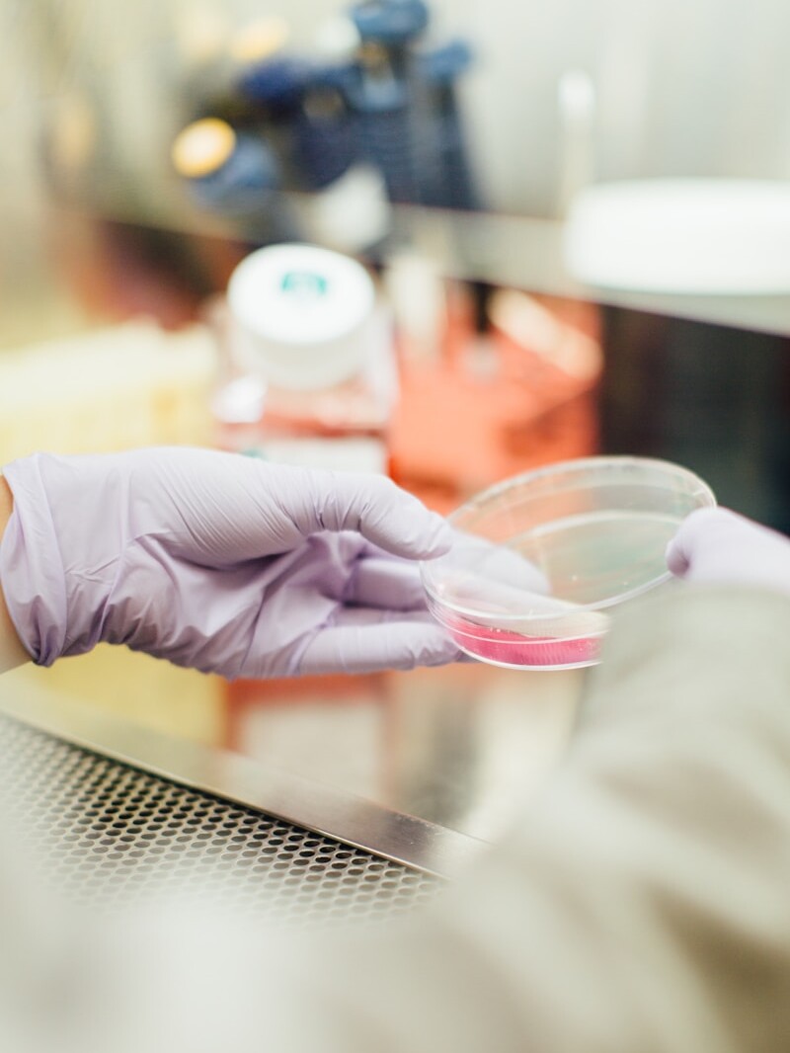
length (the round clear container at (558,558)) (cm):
9.3
